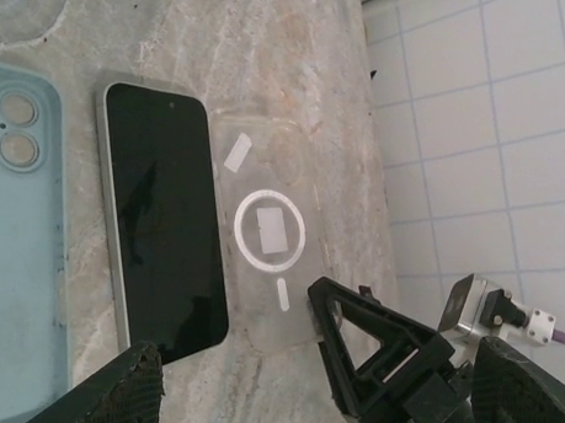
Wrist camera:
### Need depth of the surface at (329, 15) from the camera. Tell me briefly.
Approximately 47.2 cm.

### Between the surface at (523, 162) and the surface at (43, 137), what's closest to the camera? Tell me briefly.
The surface at (43, 137), it seems.

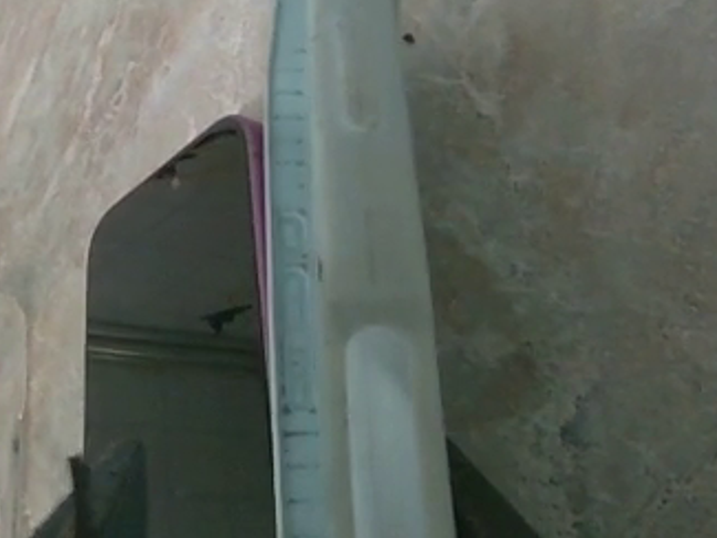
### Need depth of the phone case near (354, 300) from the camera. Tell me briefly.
Approximately 8.3 cm.

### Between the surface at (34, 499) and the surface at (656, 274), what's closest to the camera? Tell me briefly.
The surface at (656, 274), it seems.

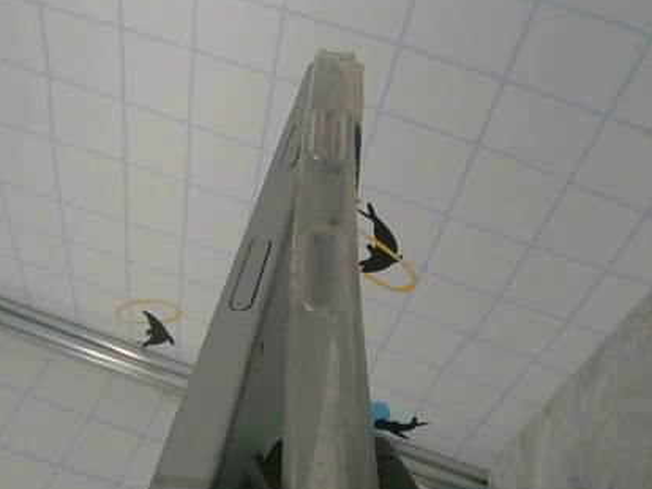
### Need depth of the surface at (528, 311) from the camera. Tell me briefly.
Approximately 62.3 cm.

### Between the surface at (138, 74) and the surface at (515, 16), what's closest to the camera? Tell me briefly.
The surface at (515, 16), it seems.

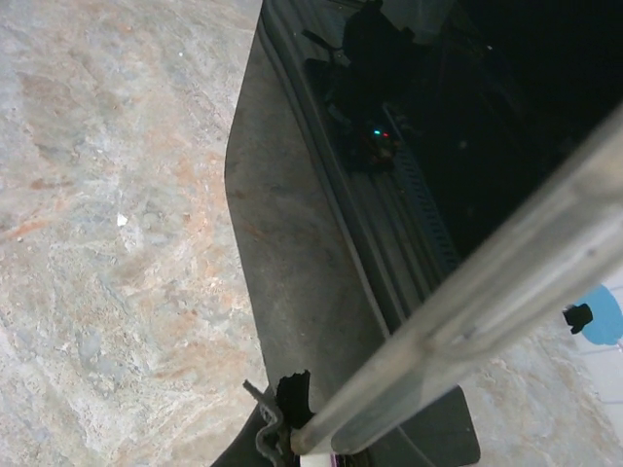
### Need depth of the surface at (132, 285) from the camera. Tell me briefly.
Approximately 31.0 cm.

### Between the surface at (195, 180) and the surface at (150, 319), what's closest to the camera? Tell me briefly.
The surface at (150, 319), it seems.

